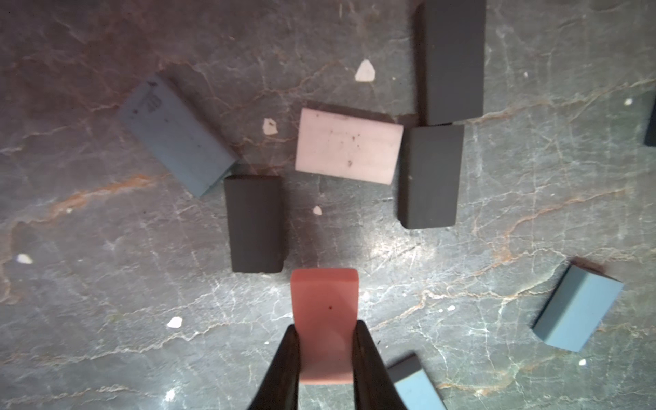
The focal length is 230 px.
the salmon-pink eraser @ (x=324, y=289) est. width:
2 cm
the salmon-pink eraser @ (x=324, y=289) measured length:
5 cm
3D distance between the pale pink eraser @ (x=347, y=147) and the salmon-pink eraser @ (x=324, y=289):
6 cm
